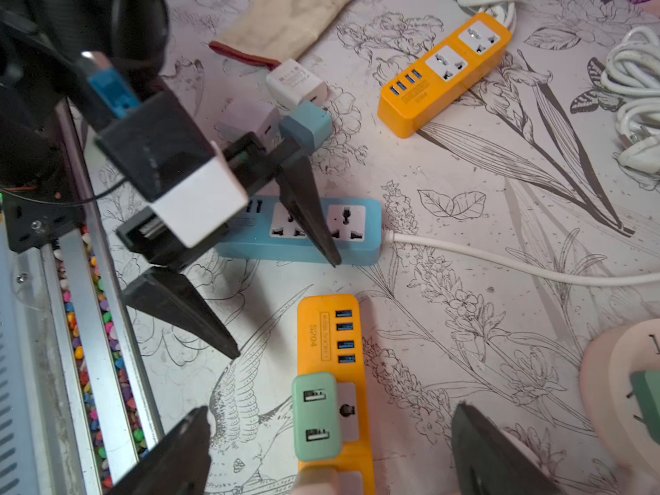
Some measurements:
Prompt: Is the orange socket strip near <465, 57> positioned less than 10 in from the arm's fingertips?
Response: no

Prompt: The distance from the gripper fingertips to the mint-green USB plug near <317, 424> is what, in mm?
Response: 75 mm

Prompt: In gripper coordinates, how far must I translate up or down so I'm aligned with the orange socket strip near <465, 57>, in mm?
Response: up 127 mm

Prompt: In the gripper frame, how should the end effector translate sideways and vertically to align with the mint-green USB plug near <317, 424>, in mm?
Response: left 9 mm, then down 60 mm

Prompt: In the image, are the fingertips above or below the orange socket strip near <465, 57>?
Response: below

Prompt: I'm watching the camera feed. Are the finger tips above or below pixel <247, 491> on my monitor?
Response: above

